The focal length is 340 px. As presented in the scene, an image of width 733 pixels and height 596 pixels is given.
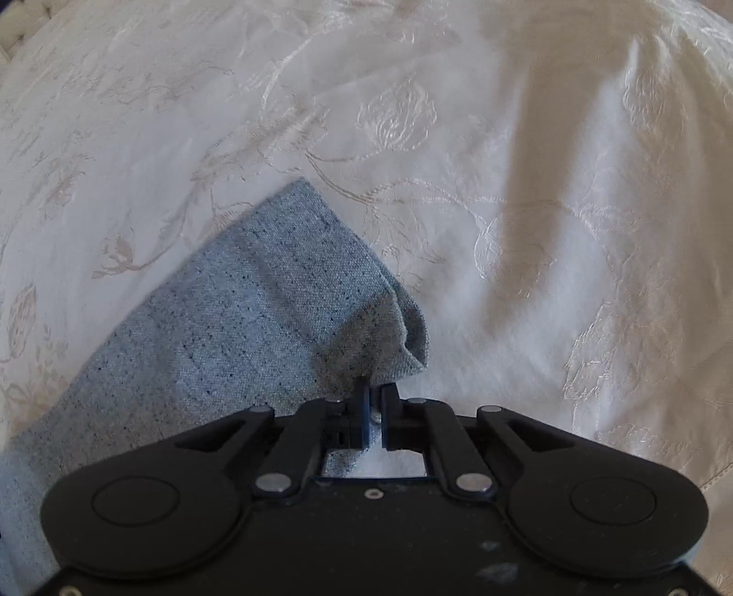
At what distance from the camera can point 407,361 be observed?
0.162 m

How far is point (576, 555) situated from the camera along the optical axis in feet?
0.110

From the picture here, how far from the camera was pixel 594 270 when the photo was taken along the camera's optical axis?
16.3 cm

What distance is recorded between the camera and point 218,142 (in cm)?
20.5

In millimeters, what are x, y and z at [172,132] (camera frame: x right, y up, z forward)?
(-165, 140, 214)

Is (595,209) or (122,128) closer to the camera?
(595,209)

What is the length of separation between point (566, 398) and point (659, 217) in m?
0.126

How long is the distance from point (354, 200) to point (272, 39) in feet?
0.726

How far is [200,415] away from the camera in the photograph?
15.8cm

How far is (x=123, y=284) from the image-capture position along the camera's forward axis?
0.591 ft

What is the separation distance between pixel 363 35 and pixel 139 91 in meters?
0.243

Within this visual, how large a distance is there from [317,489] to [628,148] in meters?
0.239

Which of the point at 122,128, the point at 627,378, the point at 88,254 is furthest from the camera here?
the point at 122,128

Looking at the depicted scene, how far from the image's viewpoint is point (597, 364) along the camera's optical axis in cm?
15.6

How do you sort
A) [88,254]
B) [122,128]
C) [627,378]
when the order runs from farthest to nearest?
[122,128], [88,254], [627,378]

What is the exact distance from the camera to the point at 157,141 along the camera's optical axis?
21.3 cm

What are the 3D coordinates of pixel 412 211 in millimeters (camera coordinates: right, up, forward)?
(21, 52, 183)

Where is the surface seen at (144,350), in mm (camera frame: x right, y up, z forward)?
(-136, -28, 166)

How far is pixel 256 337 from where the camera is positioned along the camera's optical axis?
0.168 meters

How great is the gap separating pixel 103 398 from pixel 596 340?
11.73 inches

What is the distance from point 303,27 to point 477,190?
0.251m

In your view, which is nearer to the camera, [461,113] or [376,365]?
[376,365]

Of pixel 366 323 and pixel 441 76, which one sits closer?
pixel 366 323
